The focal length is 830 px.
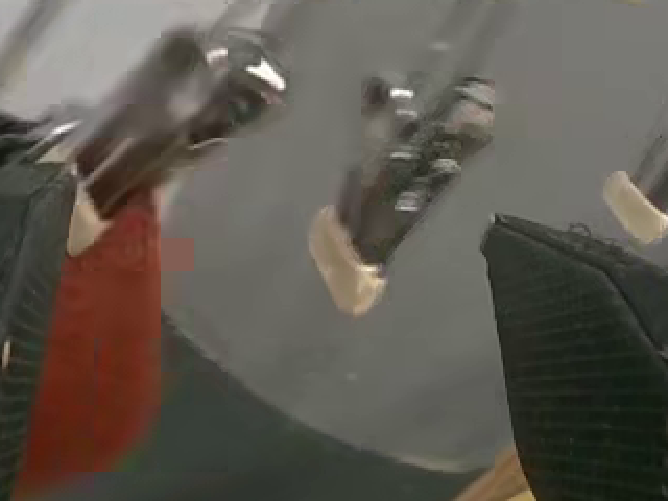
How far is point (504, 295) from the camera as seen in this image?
0.111m

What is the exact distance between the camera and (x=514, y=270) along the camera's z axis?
10.7cm

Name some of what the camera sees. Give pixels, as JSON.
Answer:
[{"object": "empty clips", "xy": [414, 174]}]

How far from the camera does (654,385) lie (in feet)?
0.251

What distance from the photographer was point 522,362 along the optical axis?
0.338 ft

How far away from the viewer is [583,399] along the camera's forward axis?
0.088m
